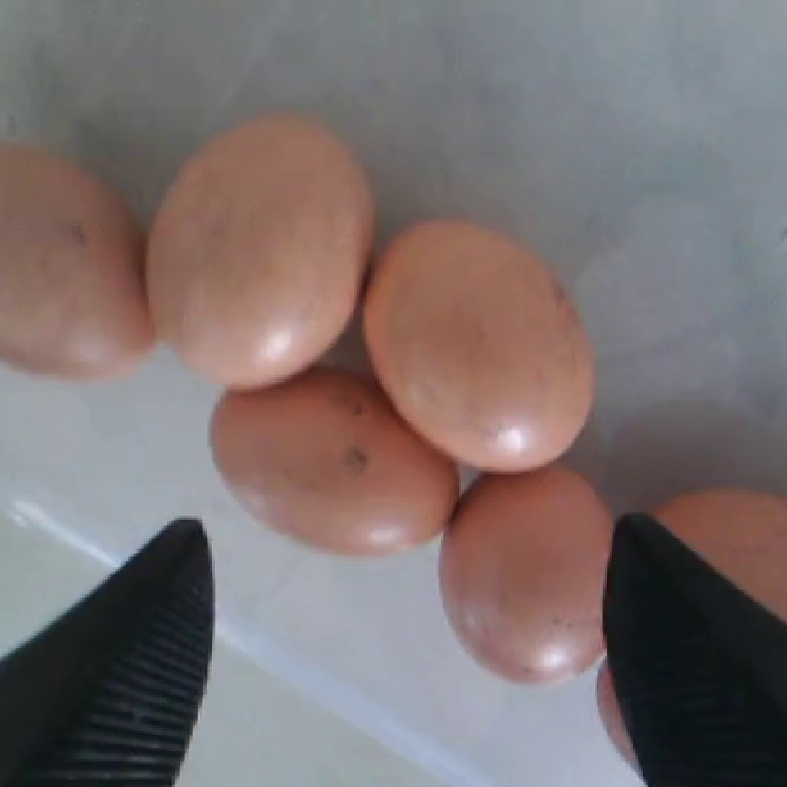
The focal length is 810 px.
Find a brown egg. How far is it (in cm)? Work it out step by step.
Position in the image: (479, 348)
Opposite edges: (387, 253), (572, 439)
Span in pixels = sqrt((572 - 387)^2 + (439 - 253)^2) = 262 px
Actual span: about 5.1 cm
Depth = focal length * actual span / span in pixels = 810 * 5.1 / 262 = 15.8 cm
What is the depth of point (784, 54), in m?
0.166
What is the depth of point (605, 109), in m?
0.173
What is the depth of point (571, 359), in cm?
14.8
